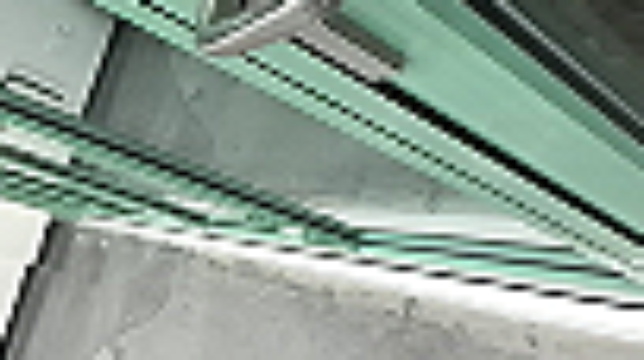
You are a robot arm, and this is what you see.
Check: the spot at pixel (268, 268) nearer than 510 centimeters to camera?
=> yes
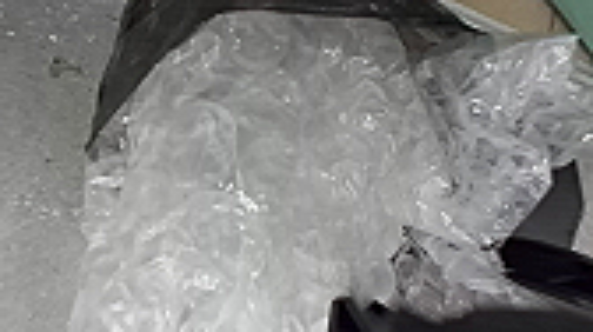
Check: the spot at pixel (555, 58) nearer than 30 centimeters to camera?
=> yes
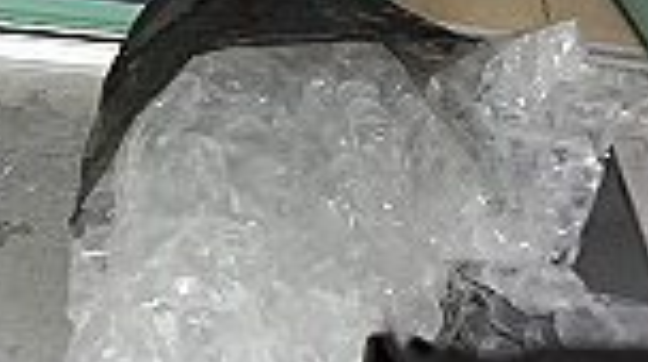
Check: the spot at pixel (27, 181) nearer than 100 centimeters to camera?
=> yes
